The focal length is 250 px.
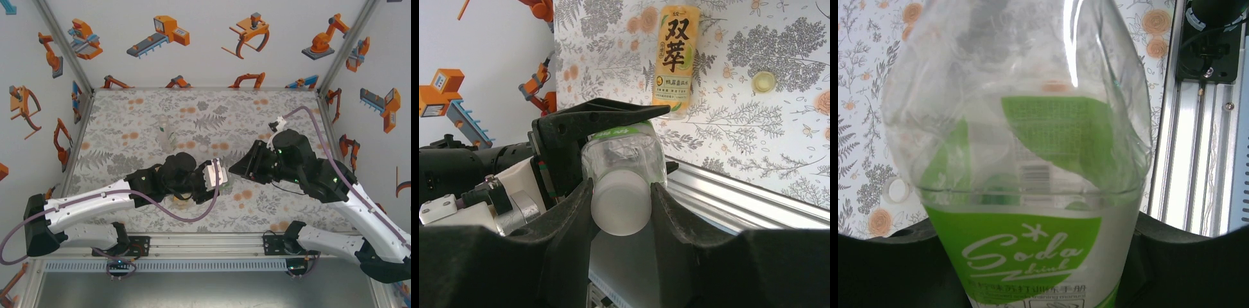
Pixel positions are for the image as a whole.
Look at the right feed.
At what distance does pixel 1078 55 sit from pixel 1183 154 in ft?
0.608

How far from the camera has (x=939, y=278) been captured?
6.4 centimetres

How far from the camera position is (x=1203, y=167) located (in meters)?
0.314

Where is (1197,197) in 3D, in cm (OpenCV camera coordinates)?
(19.4, 5.3, 31.0)

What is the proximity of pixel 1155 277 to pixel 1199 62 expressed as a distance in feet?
1.165

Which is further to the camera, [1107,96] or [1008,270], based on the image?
[1107,96]

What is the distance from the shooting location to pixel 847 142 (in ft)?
1.379

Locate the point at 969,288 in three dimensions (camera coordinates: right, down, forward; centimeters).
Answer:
(-2.1, 3.9, 7.2)

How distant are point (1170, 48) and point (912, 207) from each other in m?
0.438

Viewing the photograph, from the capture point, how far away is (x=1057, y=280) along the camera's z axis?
0.216ft

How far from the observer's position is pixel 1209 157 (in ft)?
1.031

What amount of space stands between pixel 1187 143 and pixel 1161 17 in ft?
0.604

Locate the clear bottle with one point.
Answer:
(1025, 128)

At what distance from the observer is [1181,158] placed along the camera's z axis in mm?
320

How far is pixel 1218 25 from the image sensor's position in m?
0.321

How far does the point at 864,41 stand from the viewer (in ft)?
1.480

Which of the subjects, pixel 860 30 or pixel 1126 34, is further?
pixel 860 30

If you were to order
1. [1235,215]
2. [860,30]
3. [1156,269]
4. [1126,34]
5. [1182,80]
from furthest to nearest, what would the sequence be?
[860,30], [1126,34], [1182,80], [1235,215], [1156,269]
